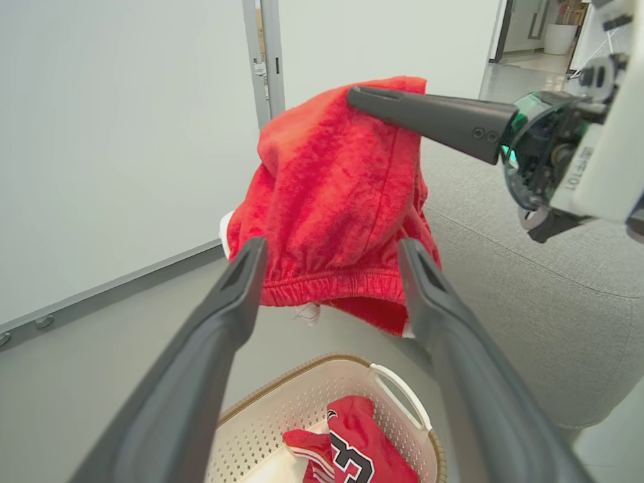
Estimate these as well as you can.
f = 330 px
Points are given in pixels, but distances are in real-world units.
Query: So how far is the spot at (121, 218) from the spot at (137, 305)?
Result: Approximately 224 mm
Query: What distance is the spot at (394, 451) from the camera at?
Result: Approximately 467 mm
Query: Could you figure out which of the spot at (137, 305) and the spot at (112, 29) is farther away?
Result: The spot at (137, 305)
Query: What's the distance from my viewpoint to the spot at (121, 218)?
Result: Approximately 710 mm
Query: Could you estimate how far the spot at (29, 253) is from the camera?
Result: Approximately 628 mm
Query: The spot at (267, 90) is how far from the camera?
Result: Approximately 785 mm
